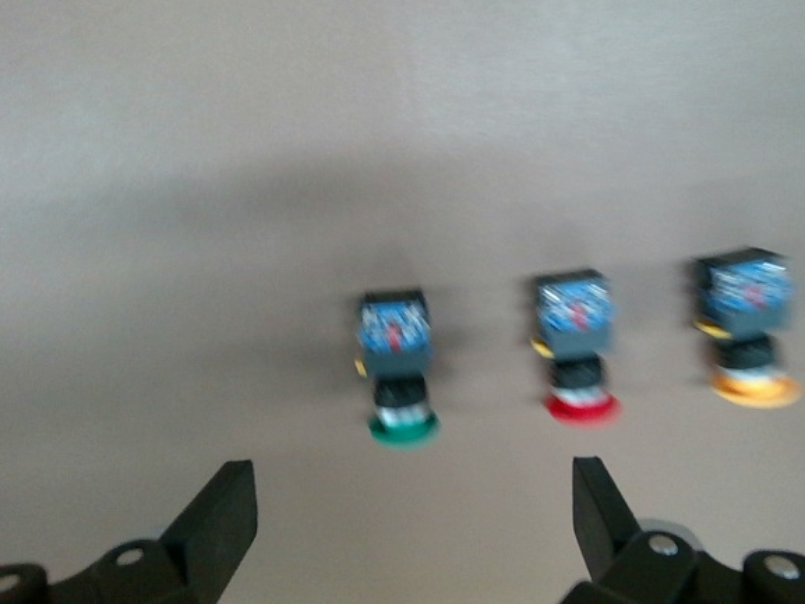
How far should you strafe to line up with the red-capped button @ <576, 346> in meters?
=> 0.075 meters right, roughly.
pointing at the yellow-capped button @ <749, 325>: required horizontal and vertical move
Measure in meters.
=> I'd say 0.162 meters right and 0.020 meters up.
Where does the green-capped button @ <398, 367> sit, left or right, with respect to the gripper?
=> It's left for the green-capped button @ <398, 367>.
